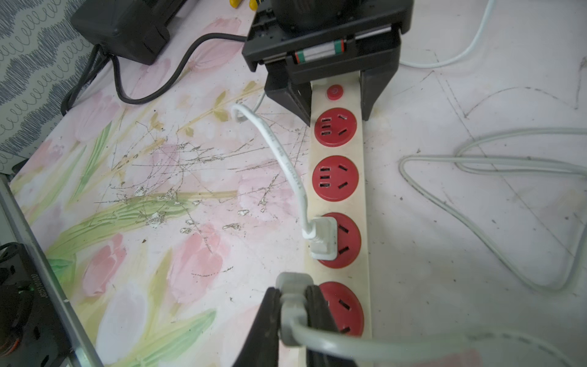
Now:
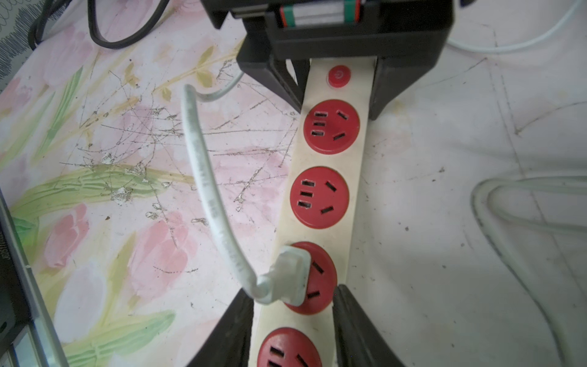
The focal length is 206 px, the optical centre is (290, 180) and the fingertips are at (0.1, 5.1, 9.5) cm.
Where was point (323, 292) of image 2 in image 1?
[351, 246]
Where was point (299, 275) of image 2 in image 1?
[330, 235]
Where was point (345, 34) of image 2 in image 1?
[337, 60]
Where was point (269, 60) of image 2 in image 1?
[288, 85]
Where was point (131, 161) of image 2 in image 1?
[162, 189]
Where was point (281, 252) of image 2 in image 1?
[313, 218]
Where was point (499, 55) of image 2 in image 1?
[441, 67]
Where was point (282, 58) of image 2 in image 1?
[297, 83]
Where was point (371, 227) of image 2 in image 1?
[374, 203]
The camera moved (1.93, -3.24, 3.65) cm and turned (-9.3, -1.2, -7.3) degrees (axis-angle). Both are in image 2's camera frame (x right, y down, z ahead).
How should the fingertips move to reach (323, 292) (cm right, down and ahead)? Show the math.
Same point in image 1: (351, 246)
Lens distortion: small
Without the rotation = (351, 246) rotated by (9.3, 1.2, 7.3) degrees = (347, 218)
Disparity in y = 218 − 292 = -74 px
Pixels from centre = 218 − 180 = 38 px
Depth = (focal length × move down − pixels from centre × move ahead) ÷ disparity = (206 × (-3.24) − 38 × 3.65) ÷ (-74) = (-667.44 − 138.7) ÷ (-74) = -806.14 ÷ (-74) = 10.9 cm
Right of the camera ≈ 1.8 cm
Down from the camera ≈ 5.5 cm
Offset = (right, down, depth) − fingertips = (1.8, 5.5, 10.9) − (0.1, 5.1, 9.5) = (1.7, 0.4, 1.4) cm
Is that point where the fingertips would close? maybe
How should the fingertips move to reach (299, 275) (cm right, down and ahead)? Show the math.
Same point in image 1: (330, 235)
Lens distortion: small
Without the rotation = (330, 235) rotated by (9.3, 1.2, 7.3) degrees = (328, 205)
Disparity in y = 205 − 275 = -70 px
Pixels from centre = 205 − 180 = 25 px
Depth = (focal length × move down − pixels from centre × move ahead) ÷ disparity = (206 × (-3.24) − 25 × 3.65) ÷ (-70) = (-667.44 − 91.25) ÷ (-70) = -758.69 ÷ (-70) = 10.8 cm
Right of the camera ≈ 0.5 cm
Down from the camera ≈ 4.6 cm
Offset = (right, down, depth) − fingertips = (0.5, 4.6, 10.8) − (0.1, 5.1, 9.5) = (0.4, -0.5, 1.3) cm
Is that point where the fingertips would close? maybe
